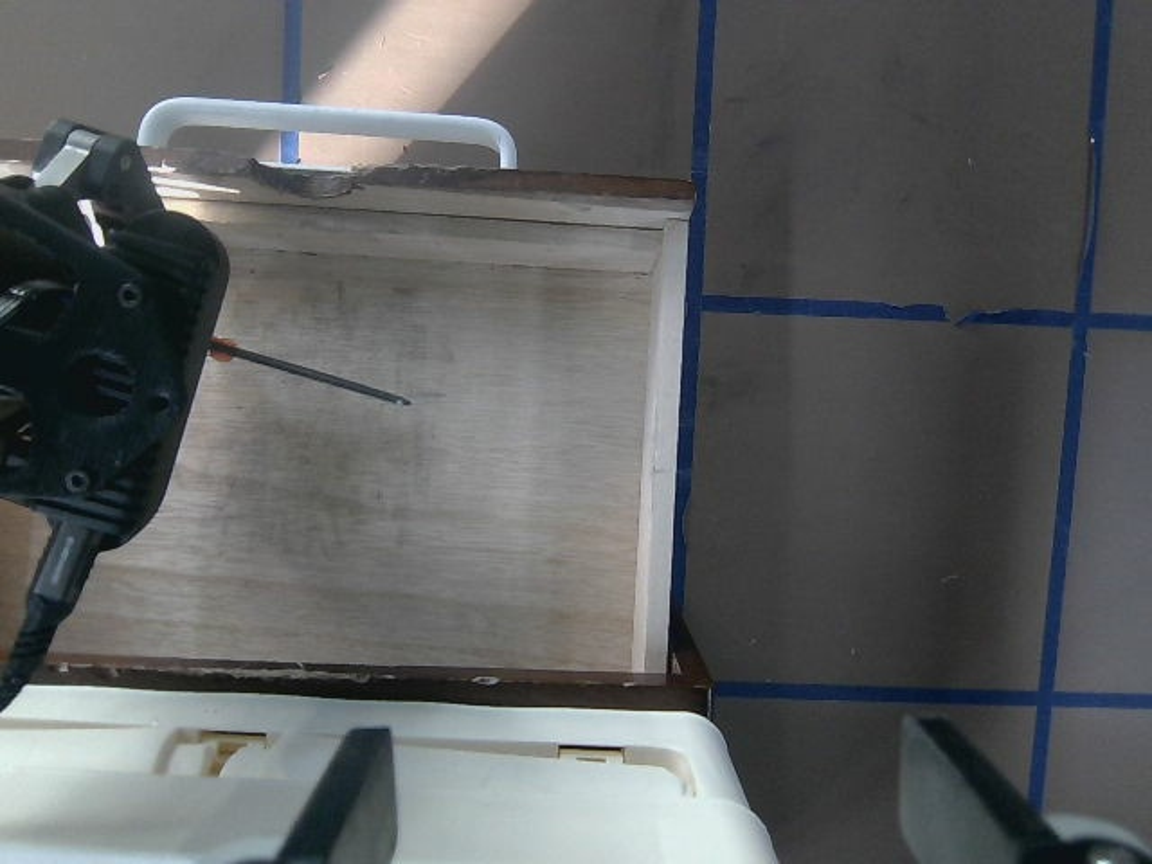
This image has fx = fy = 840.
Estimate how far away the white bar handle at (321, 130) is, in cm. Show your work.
Actual span: about 16.0 cm
Edge pixels: (142, 119), (514, 143)
Apparent span = sqrt((514 - 142)^2 + (143 - 119)^2) = 373 px
Distance = focal length * actual span / apparent span = 840 * 16.0 / 373 = 36.0 cm
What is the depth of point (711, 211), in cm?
49.3
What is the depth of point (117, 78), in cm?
48.3
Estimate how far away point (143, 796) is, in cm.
22.8
